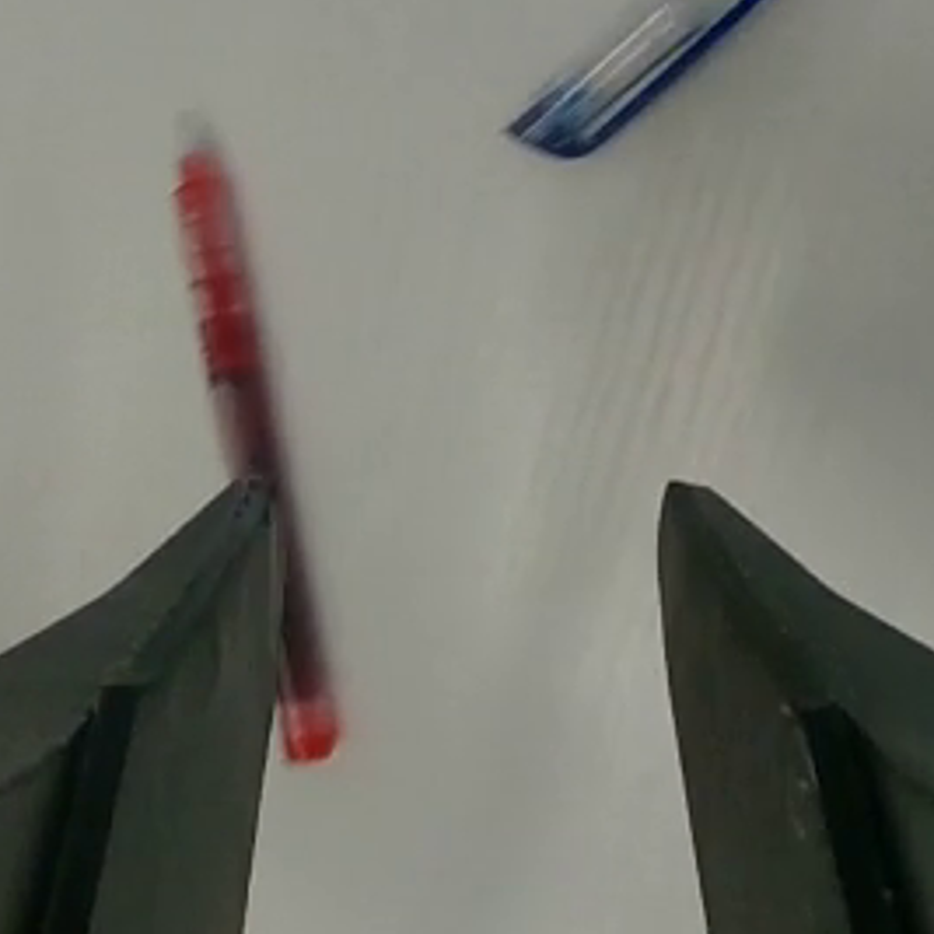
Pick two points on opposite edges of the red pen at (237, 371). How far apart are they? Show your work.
Actual size ≈ 12.2 cm
Edges: (188, 123), (315, 762)
Size in the image = √((315 - 188)² + (762 - 123)²) = 651 px
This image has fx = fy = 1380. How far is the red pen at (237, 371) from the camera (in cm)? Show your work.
Distance from the camera = focal length · actual size / size in the image = 1380 · 12.2 / 651 = 25.9 cm
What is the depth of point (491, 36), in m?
0.225
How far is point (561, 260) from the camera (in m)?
0.224
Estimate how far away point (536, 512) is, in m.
0.232
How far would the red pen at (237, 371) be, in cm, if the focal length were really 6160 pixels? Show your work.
Distance from the camera = focal length · actual size / size in the image = 6160 · 12.2 / 651 = 115.4 cm
